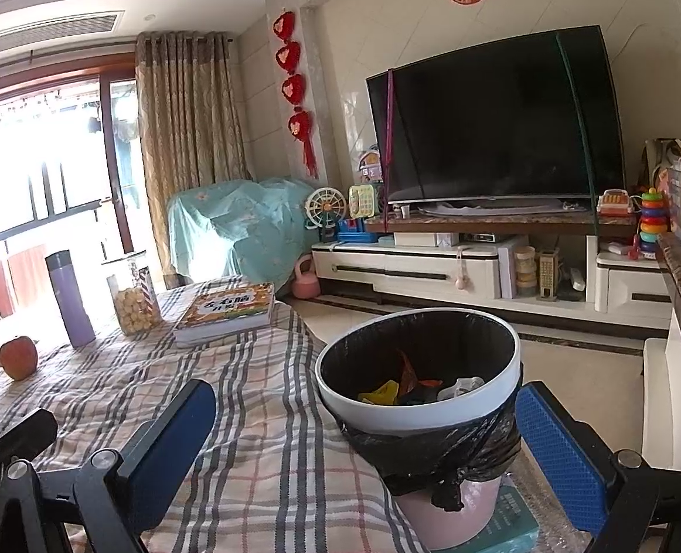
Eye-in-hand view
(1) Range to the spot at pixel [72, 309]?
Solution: 587 millimeters.
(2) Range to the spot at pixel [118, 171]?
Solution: 2362 millimeters.
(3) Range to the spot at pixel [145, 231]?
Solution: 2555 millimeters.
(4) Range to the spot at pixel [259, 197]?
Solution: 2324 millimeters.
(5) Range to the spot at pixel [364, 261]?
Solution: 1890 millimeters.
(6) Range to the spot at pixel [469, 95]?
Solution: 1368 millimeters.
